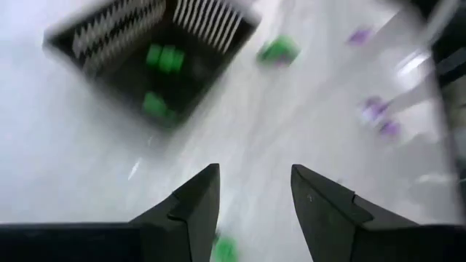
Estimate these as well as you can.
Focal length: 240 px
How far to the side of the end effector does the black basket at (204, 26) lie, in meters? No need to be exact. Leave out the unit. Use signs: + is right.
-0.04
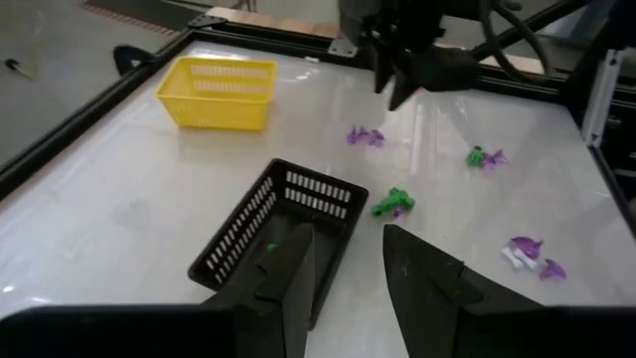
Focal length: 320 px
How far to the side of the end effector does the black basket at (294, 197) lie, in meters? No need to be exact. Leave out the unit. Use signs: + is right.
-0.04
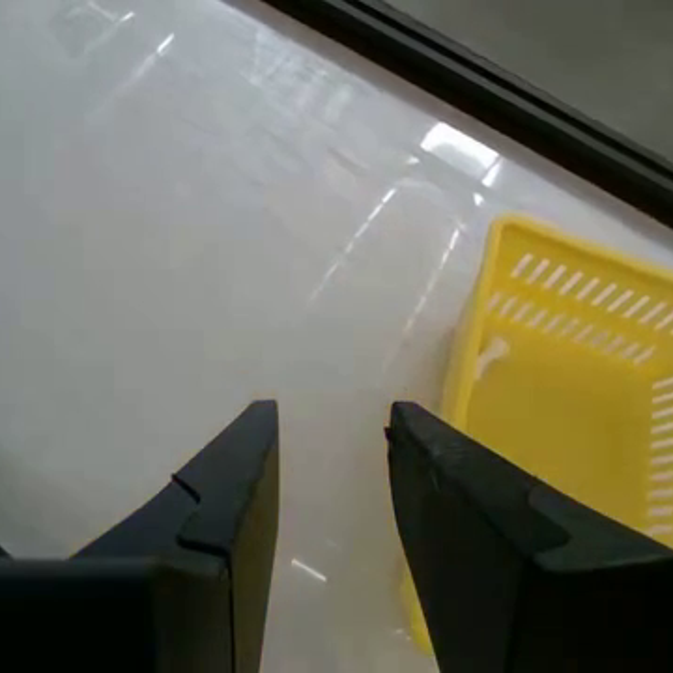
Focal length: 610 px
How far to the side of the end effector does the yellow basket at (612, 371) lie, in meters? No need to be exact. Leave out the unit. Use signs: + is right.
0.13
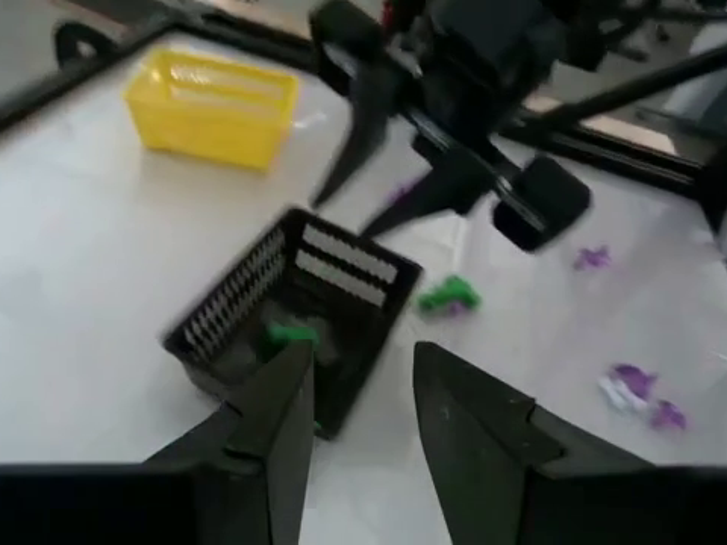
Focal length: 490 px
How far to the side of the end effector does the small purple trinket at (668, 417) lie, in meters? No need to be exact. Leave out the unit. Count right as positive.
0.25
